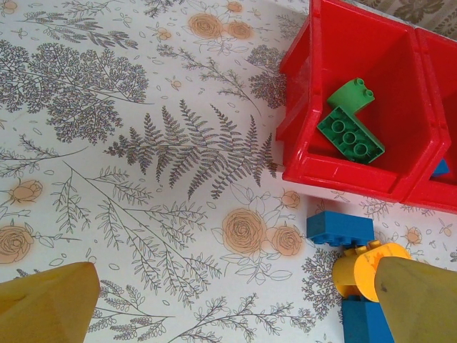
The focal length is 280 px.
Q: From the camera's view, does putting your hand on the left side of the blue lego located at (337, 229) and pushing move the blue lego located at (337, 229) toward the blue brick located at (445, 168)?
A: Yes
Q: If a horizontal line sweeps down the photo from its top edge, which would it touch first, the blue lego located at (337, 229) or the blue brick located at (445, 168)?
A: The blue brick
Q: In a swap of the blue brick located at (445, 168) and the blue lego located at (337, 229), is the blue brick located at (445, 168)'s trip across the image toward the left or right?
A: Left
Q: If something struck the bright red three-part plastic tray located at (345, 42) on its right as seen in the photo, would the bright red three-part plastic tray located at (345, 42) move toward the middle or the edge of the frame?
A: The middle
